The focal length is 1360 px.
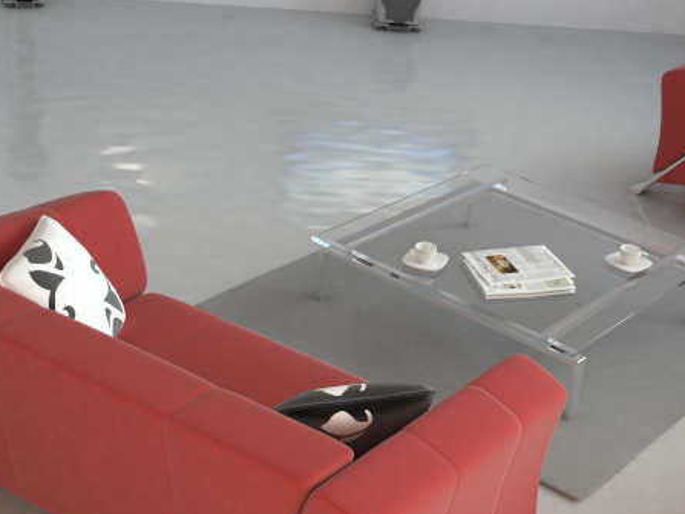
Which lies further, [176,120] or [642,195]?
[176,120]

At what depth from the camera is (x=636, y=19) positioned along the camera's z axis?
8.84 m

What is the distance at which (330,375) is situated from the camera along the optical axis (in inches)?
158

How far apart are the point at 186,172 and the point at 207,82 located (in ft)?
4.03

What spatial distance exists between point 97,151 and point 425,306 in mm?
1968

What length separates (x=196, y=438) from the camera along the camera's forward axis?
313 centimetres

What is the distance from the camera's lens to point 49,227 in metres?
4.04

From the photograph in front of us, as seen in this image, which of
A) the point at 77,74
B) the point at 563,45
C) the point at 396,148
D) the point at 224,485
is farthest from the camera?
the point at 563,45

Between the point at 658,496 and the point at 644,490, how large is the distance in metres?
0.05

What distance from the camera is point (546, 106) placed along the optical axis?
7413mm

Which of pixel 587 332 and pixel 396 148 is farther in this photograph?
pixel 396 148

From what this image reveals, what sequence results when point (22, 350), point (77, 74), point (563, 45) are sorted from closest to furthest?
point (22, 350) < point (77, 74) < point (563, 45)

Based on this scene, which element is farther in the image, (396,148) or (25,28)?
(25,28)

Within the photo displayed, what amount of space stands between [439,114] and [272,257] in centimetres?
195

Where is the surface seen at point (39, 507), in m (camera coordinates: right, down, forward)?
(-0.80, 0.66, 3.78)

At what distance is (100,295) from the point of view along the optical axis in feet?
13.3

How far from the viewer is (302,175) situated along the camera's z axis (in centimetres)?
631

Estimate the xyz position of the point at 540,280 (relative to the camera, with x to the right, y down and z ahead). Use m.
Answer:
(0.70, 0.08, 4.81)

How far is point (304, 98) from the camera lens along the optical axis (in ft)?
23.7

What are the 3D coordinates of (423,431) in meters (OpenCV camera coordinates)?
(0.19, 0.41, 3.22)

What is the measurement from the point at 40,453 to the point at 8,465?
0.20 metres

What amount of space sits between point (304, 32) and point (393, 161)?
2.00 meters

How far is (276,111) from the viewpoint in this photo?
704cm
